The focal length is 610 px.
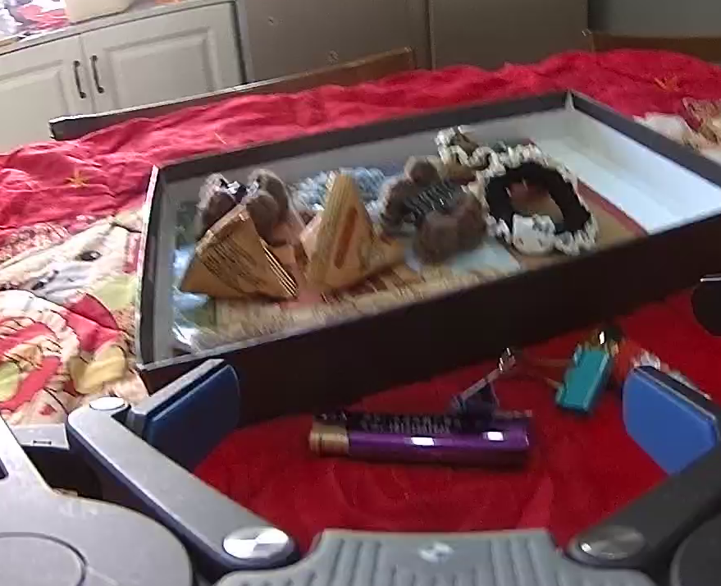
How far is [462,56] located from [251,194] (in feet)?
4.125

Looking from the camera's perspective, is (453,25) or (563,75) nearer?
(563,75)

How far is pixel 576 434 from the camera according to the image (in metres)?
0.220

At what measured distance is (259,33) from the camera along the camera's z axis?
1316mm

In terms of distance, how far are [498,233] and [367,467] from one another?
160mm

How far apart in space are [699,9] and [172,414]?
145.6 cm

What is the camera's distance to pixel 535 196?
341 millimetres

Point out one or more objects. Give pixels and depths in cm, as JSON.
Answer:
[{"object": "red cloth", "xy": [583, 481], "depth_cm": 20.1}, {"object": "black tray", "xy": [444, 345], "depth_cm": 25.0}, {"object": "purple battery", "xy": [419, 437], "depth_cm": 21.9}]

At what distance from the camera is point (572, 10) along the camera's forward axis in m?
1.438

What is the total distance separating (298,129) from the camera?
0.533 m

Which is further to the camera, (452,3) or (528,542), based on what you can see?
(452,3)

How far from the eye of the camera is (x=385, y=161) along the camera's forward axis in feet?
1.397

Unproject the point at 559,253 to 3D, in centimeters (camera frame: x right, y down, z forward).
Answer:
(10.5, -2.0, 31.2)

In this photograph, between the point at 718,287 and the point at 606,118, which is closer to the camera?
the point at 718,287

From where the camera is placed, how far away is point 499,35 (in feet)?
4.692

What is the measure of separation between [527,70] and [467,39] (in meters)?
0.911

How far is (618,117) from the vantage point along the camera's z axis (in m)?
0.392

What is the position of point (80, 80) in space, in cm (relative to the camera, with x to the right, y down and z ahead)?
(-83.6, -58.9, 157.6)
